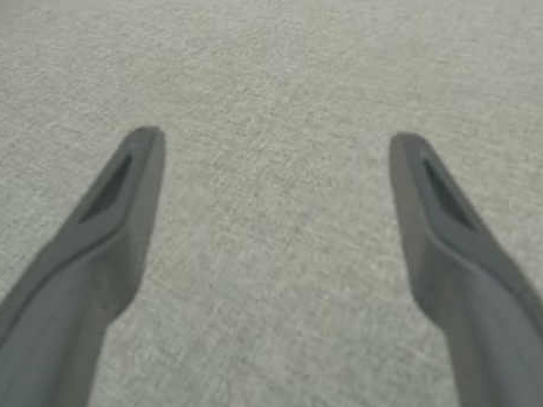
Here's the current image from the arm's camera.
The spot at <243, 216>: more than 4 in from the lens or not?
yes
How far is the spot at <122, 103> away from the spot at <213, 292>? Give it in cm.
10.4 cm
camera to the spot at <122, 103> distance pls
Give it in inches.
8.9 in
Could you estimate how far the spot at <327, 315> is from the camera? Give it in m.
0.145 m
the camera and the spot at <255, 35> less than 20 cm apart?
no
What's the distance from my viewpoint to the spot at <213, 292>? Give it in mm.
155 mm
